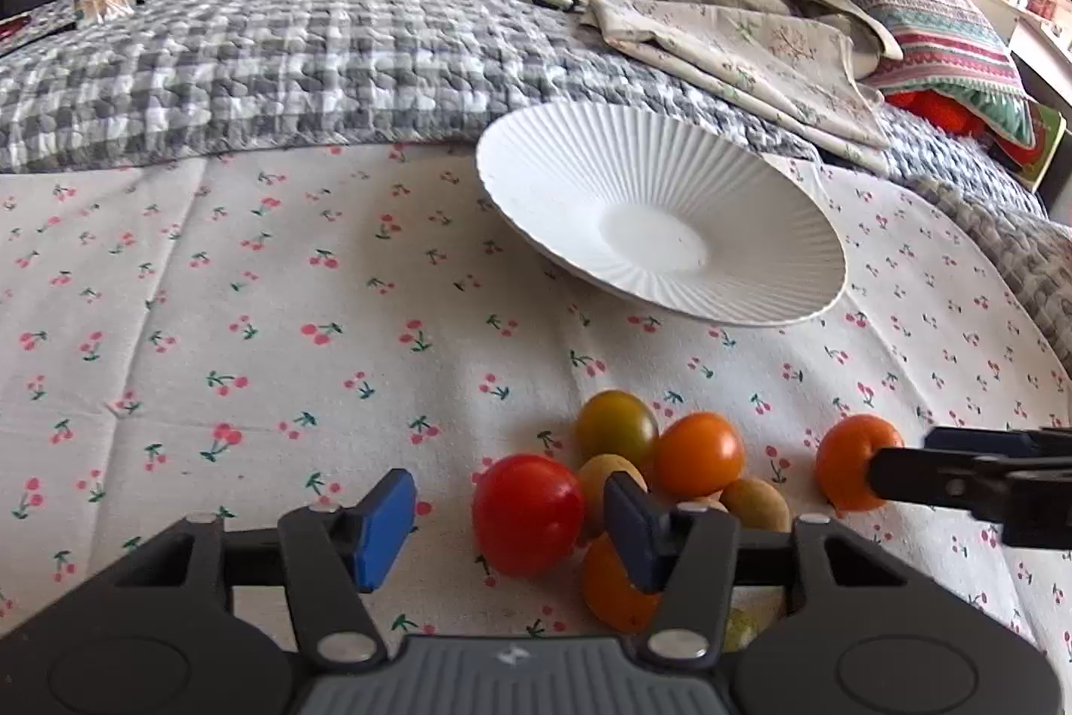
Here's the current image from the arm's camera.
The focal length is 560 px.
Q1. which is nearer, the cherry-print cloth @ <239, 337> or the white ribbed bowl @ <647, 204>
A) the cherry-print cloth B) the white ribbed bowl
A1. A

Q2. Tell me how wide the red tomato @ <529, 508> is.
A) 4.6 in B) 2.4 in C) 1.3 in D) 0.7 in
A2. C

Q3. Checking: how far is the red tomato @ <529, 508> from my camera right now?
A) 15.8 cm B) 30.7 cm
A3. A

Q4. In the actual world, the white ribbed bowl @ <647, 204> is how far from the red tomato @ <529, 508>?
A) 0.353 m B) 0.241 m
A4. B

